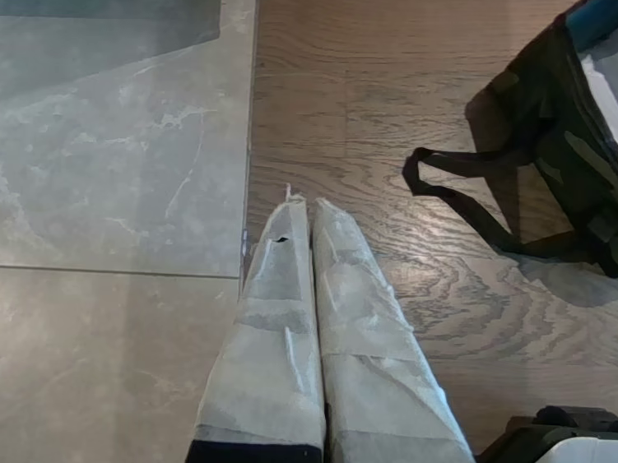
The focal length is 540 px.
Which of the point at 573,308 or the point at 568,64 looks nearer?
the point at 568,64

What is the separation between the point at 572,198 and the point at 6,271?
0.703 meters

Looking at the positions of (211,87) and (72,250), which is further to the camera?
(211,87)

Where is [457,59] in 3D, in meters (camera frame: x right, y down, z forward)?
(0.205, -0.240, 0.772)

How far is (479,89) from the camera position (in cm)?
76.3

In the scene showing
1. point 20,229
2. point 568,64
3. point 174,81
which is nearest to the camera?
point 568,64

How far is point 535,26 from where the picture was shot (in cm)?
79.3

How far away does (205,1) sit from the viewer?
766 mm

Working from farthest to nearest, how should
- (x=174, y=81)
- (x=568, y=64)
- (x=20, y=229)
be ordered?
(x=174, y=81), (x=20, y=229), (x=568, y=64)

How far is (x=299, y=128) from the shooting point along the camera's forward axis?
73.0 centimetres

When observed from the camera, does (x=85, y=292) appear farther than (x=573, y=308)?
No

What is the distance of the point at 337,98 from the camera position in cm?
74.5

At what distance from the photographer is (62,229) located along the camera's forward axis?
658 mm

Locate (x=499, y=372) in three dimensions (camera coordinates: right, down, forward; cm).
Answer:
(23.1, 17.3, 67.3)

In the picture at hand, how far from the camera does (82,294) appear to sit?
25.19 inches

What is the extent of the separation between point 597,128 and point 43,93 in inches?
26.73

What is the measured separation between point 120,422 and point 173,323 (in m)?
0.130

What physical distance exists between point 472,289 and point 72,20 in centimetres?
66.4

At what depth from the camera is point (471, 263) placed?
0.703m

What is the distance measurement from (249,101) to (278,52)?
0.282ft

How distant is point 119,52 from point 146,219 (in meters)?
0.252

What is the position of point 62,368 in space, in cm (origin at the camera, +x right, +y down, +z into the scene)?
(-30.0, 16.6, 61.5)

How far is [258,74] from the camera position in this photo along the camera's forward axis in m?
0.745
